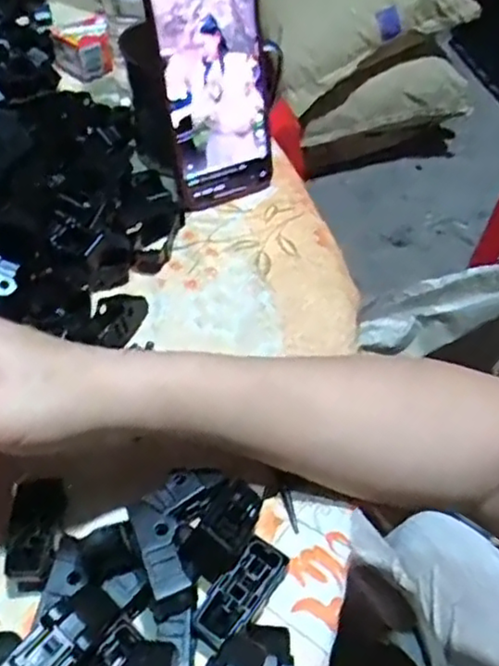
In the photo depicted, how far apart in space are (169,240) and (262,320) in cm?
9.7

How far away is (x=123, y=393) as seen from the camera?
0.27m

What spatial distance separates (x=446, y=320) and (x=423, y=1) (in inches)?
41.67

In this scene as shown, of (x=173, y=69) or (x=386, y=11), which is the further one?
(x=386, y=11)

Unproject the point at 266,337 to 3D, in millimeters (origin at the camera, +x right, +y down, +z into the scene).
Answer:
(10, 3, 409)

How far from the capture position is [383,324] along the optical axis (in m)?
0.91

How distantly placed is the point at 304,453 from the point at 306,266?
180 mm

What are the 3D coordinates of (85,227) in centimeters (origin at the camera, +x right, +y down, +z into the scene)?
(-10.7, -6.8, 42.8)

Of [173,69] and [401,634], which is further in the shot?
[401,634]

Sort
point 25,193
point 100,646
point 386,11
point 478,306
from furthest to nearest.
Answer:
point 386,11, point 478,306, point 25,193, point 100,646

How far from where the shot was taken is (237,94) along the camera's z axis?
0.47 m

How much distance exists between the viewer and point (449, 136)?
1.97 metres

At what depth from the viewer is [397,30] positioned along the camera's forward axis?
160.1cm

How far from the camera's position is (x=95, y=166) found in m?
0.48

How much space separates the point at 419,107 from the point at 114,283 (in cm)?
158.3

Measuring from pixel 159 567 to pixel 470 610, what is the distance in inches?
16.18

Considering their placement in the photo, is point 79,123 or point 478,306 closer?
point 79,123

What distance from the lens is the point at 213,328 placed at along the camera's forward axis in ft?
1.35

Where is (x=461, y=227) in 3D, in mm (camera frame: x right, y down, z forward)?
(574, -285, 1778)

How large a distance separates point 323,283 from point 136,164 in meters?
0.21

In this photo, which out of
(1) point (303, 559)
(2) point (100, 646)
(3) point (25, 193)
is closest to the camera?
(2) point (100, 646)

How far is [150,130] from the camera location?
505 mm

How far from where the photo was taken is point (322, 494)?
0.33 meters
